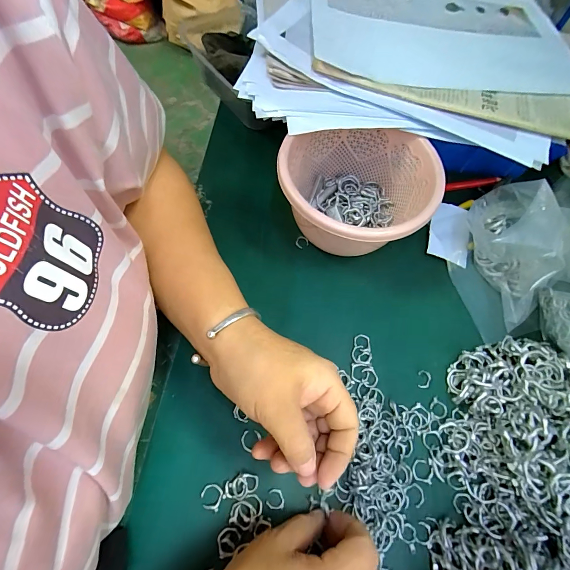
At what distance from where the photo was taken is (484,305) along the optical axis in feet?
1.13

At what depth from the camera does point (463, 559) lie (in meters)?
0.23

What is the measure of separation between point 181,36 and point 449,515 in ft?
7.46

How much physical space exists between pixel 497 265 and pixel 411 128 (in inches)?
6.70

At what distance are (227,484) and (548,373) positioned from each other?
28.8 cm

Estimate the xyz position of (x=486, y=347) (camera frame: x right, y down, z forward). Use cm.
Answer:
(19.8, 6.2, 31.6)

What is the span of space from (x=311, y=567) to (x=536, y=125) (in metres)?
0.39

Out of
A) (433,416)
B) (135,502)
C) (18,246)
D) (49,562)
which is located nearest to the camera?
(18,246)

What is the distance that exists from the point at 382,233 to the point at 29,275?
0.23 m

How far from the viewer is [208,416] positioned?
281 millimetres

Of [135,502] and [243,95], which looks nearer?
[135,502]

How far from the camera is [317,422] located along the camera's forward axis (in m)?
0.23

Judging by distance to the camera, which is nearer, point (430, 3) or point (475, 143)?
point (475, 143)

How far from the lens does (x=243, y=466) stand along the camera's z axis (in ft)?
0.87

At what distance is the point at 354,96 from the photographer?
12.30 inches

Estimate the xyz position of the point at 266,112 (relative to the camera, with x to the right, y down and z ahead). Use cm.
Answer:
(-1.7, -16.0, 29.7)

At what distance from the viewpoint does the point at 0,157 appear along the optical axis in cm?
12.2

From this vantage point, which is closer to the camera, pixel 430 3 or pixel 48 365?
pixel 48 365

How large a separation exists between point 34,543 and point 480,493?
0.31m

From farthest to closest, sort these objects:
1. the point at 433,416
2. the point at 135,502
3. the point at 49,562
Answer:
1. the point at 433,416
2. the point at 135,502
3. the point at 49,562

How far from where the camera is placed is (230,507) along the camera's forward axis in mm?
253

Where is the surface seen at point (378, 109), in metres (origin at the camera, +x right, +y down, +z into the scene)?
(0.090, -0.168, 0.307)

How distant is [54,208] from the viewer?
5.79 inches
